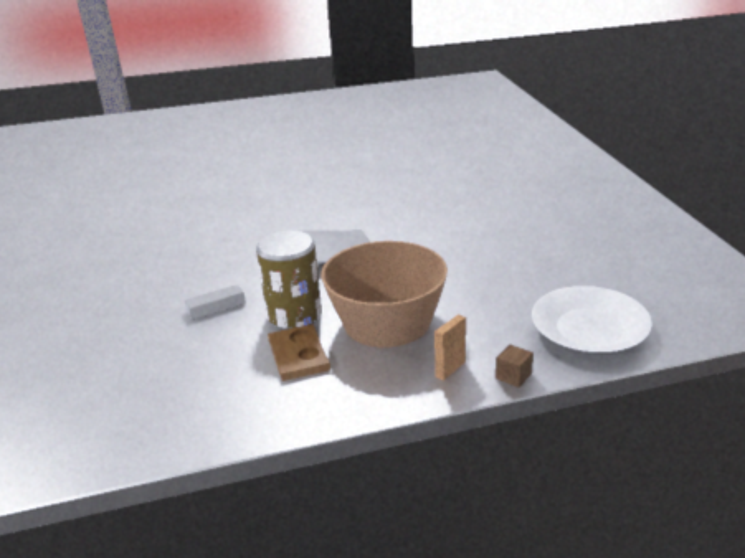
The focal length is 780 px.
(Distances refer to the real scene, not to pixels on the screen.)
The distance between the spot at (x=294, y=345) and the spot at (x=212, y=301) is 155 millimetres.
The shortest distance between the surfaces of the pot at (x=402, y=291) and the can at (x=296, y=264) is 10 millimetres.
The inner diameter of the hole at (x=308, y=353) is 26 millimetres.
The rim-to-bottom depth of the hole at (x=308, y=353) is 8 millimetres.
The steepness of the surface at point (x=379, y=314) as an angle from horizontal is 76 degrees.
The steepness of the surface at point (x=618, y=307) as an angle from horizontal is 26 degrees.
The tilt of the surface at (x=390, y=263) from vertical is 16 degrees.
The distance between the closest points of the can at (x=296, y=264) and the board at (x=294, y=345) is 8 millimetres.
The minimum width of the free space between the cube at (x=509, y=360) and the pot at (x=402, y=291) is 107 millimetres.
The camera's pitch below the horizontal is 31 degrees.
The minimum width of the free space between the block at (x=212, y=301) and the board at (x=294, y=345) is 99 millimetres.
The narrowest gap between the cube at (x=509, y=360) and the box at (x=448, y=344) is 45 millimetres.
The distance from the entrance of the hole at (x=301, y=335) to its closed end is 7 millimetres.
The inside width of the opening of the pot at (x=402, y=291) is 151 millimetres.
